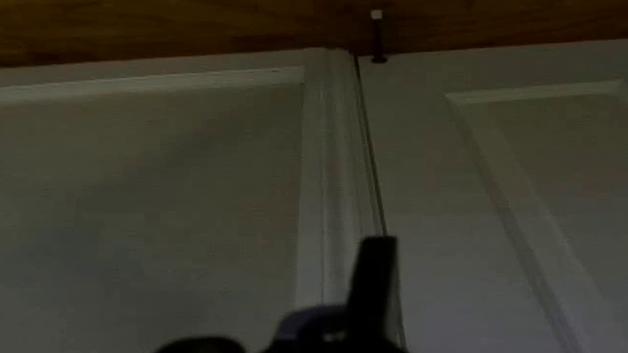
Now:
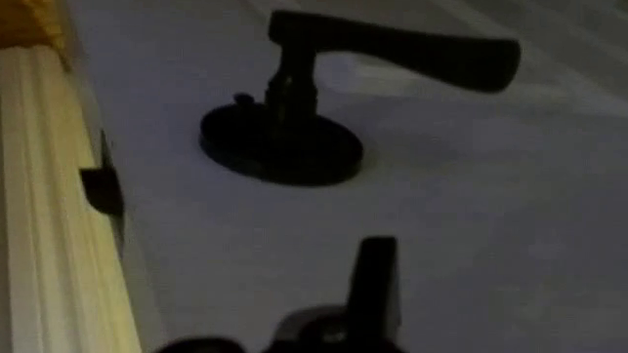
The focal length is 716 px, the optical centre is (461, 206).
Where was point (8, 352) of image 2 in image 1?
[286, 288]
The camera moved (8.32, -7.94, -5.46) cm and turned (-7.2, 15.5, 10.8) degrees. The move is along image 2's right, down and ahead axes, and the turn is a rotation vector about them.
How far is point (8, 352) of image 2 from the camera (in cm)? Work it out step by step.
In image 1: (286, 288)
Lens distortion: small
With the camera's turn undone = (286, 288) rotated by (7.2, -15.5, -10.8) degrees = (77, 256)
Shift in y = 256 - 352 = -96 px
Pixels from centre = 256 - 206 = 50 px
Depth = (focal length * move down - pixels from centre * move ahead) / shift = (716 * (-7.94) - 50 * (-5.46)) / (-96) = (-5685.04 - (-273)) / (-96) = -5412.04 / (-96) = 56.4 cm
